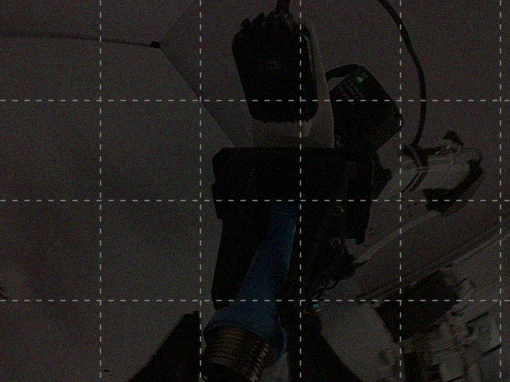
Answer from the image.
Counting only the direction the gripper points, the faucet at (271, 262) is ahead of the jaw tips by 2.2 centimeters.
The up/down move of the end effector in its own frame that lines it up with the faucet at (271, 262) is 1.2 centimeters up.
